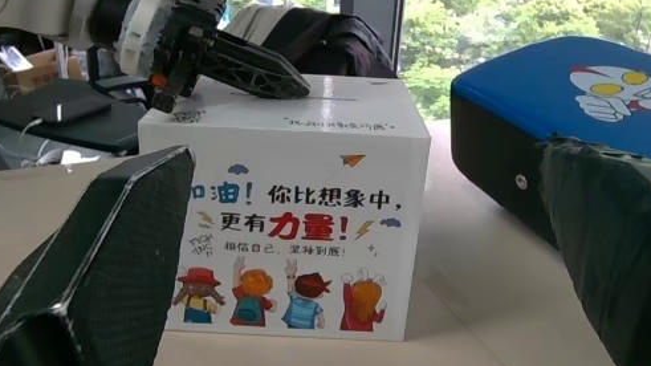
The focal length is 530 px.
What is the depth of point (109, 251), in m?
0.067
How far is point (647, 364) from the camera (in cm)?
7.0
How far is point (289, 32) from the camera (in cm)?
109.3
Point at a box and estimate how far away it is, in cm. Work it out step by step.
Position in the image: (304, 219)
Opposite edges: (275, 335), (286, 101)
Span in the image = sqrt((286 - 275)^2 + (335 - 101)^2) = 234 px
True span ≈ 14.6 cm
Depth = focal length * true span / span in the image = 530 * 14.6 / 234 = 33.1 cm
